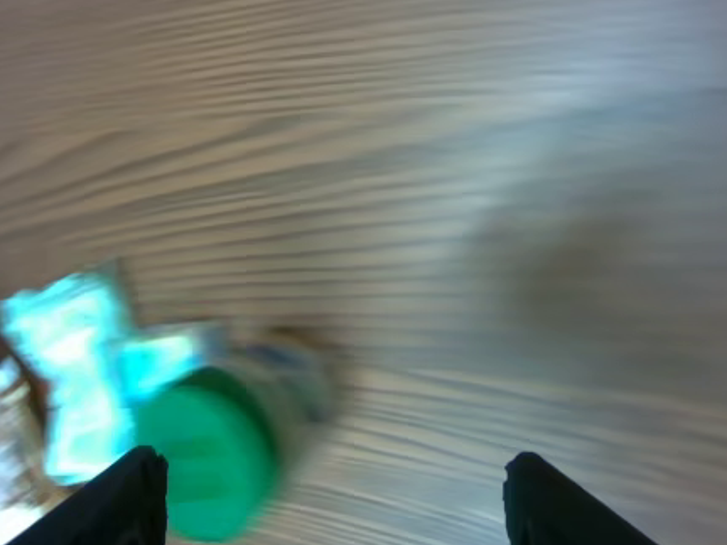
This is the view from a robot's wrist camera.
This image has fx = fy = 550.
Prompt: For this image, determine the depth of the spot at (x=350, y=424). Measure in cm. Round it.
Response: Approximately 28 cm.

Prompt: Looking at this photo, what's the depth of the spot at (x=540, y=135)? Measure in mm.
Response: The spot at (x=540, y=135) sits about 222 mm away.

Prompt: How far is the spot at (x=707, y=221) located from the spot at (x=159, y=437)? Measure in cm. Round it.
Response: Around 22 cm.

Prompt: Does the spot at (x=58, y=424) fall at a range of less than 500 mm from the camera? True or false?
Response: true

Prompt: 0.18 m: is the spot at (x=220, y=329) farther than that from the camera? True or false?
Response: true

